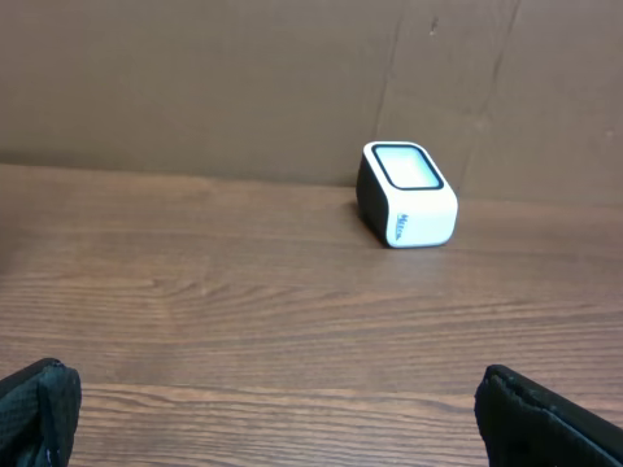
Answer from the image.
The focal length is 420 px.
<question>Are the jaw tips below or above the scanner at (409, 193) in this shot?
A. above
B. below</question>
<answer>B.</answer>
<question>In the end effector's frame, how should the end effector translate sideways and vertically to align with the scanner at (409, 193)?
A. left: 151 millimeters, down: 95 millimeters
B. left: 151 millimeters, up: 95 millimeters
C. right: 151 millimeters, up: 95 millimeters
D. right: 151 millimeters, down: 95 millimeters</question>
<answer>D.</answer>
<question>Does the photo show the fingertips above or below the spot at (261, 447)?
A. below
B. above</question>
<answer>B.</answer>
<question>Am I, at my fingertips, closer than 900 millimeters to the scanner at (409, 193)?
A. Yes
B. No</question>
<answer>A.</answer>
